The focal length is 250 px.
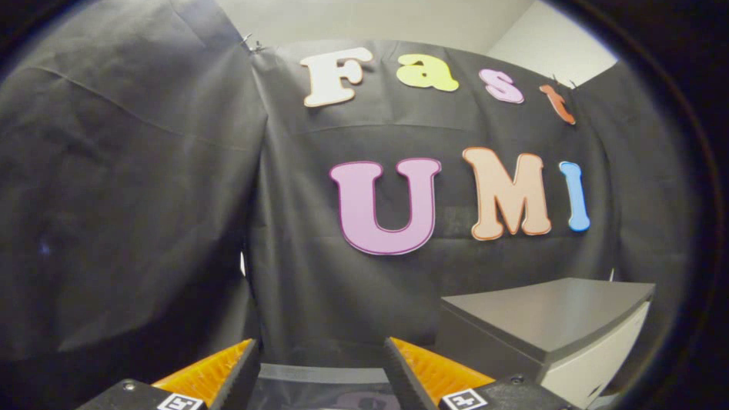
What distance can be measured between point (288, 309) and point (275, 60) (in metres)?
0.807

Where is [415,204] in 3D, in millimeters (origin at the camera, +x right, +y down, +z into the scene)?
(113, -4, 555)

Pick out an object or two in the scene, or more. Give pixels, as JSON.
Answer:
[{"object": "transparent lid", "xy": [320, 400]}]

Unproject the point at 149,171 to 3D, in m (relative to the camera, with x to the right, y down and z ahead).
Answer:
(-0.324, -0.078, 0.284)

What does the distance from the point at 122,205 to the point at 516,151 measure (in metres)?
0.886

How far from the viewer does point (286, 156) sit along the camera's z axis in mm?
564

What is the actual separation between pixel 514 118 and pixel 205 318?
3.391 feet

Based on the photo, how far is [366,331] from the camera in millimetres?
482

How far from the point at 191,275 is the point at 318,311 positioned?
0.280m

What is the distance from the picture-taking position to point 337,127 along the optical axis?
0.585 m

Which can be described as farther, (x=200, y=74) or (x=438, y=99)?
(x=438, y=99)

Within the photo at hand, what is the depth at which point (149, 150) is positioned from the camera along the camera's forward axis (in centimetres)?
28.6

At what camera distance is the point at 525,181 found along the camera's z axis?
59.8 cm

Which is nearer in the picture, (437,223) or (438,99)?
(437,223)

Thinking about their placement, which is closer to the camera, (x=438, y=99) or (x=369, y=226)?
(x=369, y=226)

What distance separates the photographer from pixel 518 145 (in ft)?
2.089

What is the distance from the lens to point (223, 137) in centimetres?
48.0

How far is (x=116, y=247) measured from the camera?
0.203m
